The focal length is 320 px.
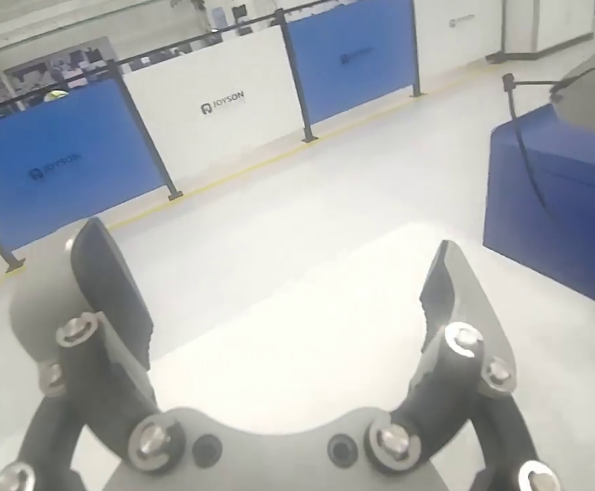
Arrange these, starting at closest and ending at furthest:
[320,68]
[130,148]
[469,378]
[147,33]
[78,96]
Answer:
[469,378] → [78,96] → [130,148] → [320,68] → [147,33]

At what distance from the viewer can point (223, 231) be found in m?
2.230

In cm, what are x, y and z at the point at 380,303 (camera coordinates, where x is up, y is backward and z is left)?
(-9.0, -50.9, -12.8)

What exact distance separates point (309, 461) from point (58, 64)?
5.352 metres

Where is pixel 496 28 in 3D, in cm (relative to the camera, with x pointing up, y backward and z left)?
(256.8, -364.8, -237.4)

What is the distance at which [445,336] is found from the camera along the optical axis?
80 mm

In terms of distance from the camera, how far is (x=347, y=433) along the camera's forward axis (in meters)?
0.066

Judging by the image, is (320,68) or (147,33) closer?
(320,68)

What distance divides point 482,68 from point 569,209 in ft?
14.335

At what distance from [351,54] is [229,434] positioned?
11.775 ft

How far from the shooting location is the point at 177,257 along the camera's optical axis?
2091mm

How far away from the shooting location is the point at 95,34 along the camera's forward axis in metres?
3.816

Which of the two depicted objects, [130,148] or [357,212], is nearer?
[357,212]

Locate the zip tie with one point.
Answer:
(524,145)

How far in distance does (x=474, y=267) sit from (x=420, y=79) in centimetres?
371.2

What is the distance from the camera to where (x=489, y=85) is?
3.305 m

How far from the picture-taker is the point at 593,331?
0.391 meters

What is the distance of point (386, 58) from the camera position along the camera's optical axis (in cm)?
323.8
